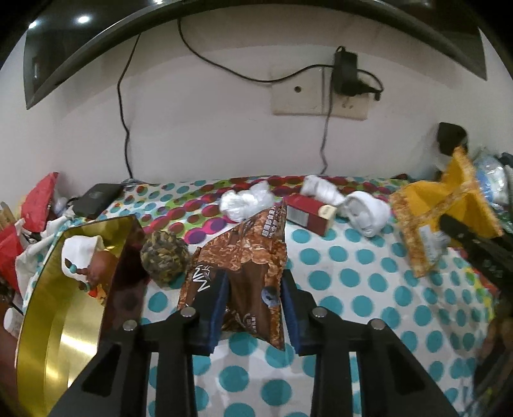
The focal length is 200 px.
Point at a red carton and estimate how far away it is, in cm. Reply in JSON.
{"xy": [316, 216], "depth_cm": 22.2}
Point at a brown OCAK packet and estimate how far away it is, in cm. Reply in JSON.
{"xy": [252, 251], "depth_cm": 14.6}
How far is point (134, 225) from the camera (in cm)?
19.2
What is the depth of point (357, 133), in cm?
29.1
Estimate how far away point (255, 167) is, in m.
0.349
